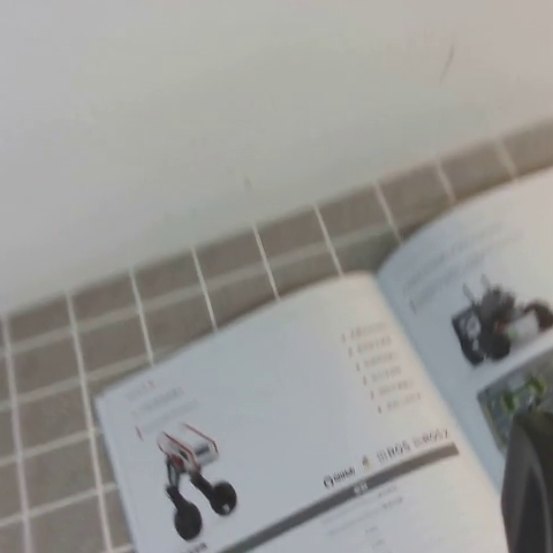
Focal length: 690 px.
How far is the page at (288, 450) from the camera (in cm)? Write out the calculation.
Real size ~ 22.3 cm
Edges: (121, 495), (442, 409)
Size in the image = sqrt((442 - 121)**2 + (495 - 409)**2) = 332 px
Distance = focal length * real size / size in the image = 690 * 22.3 / 332 = 46.3 cm
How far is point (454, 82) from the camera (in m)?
0.497
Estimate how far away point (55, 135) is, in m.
0.417
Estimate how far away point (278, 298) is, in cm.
53.6
